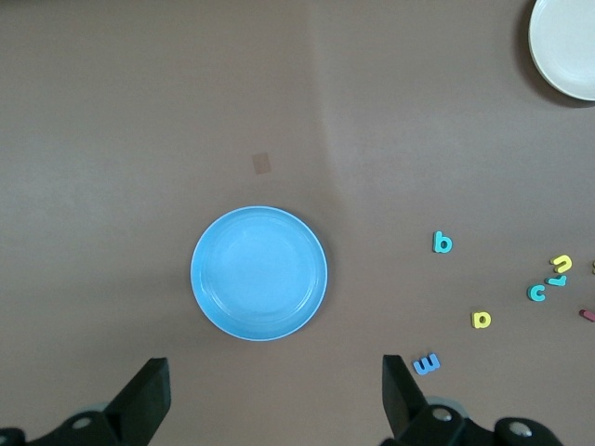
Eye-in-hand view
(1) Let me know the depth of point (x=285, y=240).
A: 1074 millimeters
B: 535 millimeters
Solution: B
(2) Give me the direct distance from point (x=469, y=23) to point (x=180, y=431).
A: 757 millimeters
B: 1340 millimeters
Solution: A
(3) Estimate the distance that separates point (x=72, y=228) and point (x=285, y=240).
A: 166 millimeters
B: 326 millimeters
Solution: B
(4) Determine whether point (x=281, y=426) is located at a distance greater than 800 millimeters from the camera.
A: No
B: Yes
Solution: A
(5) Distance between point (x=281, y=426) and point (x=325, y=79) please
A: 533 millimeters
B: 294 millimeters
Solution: A
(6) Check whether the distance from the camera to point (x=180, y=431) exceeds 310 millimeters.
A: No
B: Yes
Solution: B
